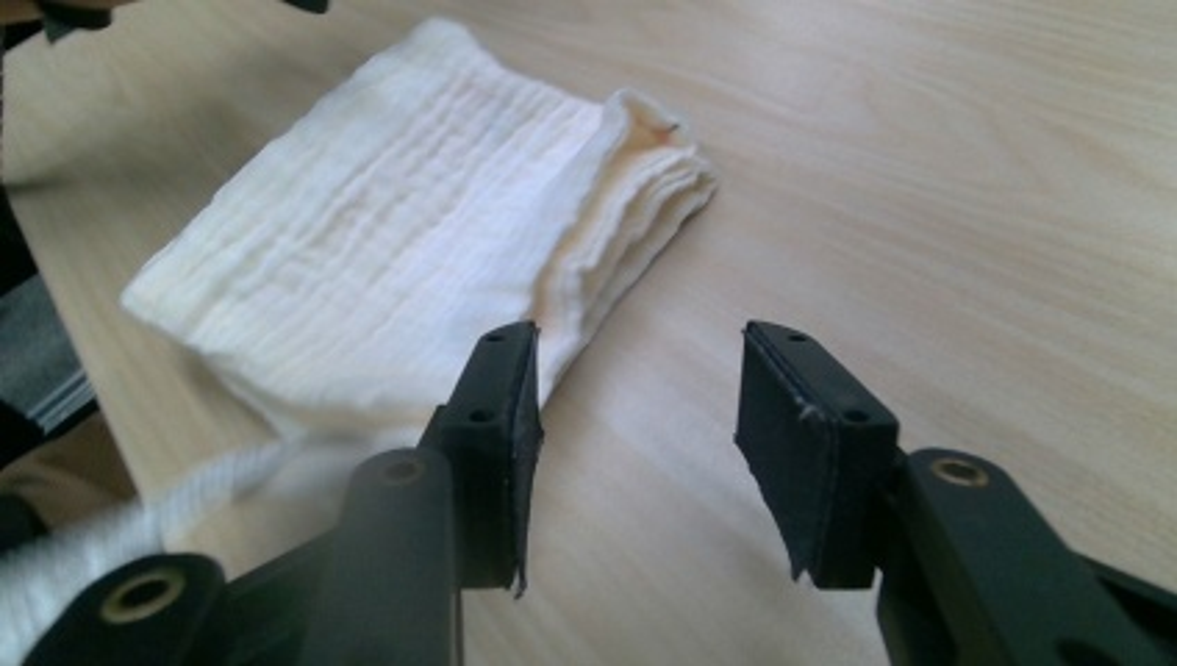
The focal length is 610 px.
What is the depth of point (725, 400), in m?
0.151
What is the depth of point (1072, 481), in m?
0.124
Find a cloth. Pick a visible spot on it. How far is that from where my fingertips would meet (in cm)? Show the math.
Where the fingertips would meet: pixel (635, 367), depth ≈ 11.2 cm
Cloth: pixel (420, 234), depth ≈ 20.1 cm
Forward = object depth − fingertip depth = 20.1 − 11.2 = 8.9 cm
Right of the fingertips ≈ -6.4 cm
Down from the fingertips ≈ -3.9 cm
Total distance = √(forward² + right² + down²) = √(8.9² + (-6.4)² + (-3.9)²) = 11.6 cm
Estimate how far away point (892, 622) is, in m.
0.068
